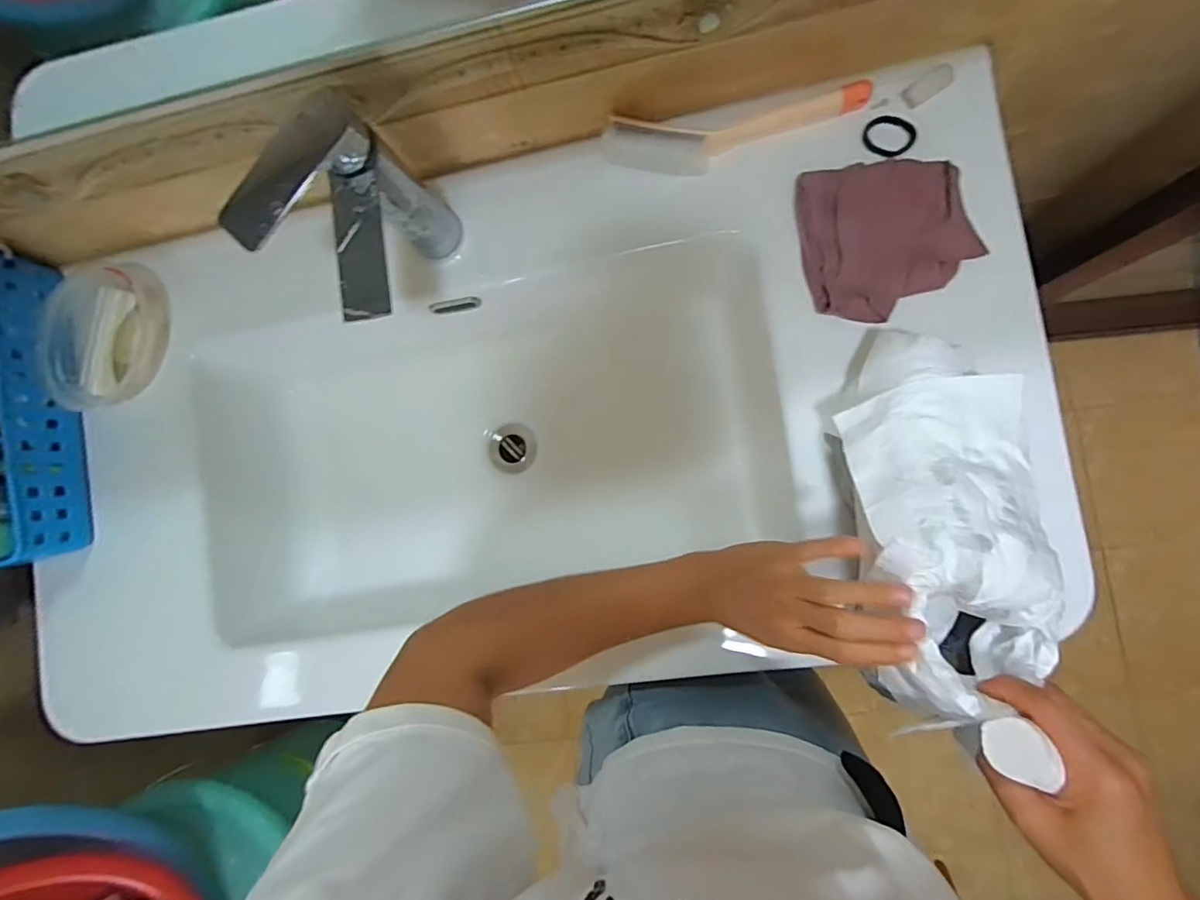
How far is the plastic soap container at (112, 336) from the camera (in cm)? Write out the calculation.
Opposite edges: (101, 264), (101, 407)
Actual span: about 15.1 cm
Span in pixels = 407 - 264 = 143 px
Focal length: about 550 px
Distance = focal length * actual span / span in pixels = 550 * 15.1 / 143 = 58.1 cm
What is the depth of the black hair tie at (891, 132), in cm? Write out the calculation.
Opposite edges: (860, 135), (917, 135)
Actual span: about 5.0 cm
Span in pixels = 917 - 860 = 57 px
Distance = focal length * actual span / span in pixels = 550 * 5.0 / 57 = 48.2 cm
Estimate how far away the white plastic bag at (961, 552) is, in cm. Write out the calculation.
Opposite edges: (924, 335), (978, 722)
Actual span: about 27.4 cm
Span in pixels = sqrt((978 - 924)^2 + (722 - 335)^2) = 391 px
Distance = focal length * actual span / span in pixels = 550 * 27.4 / 391 = 38.5 cm
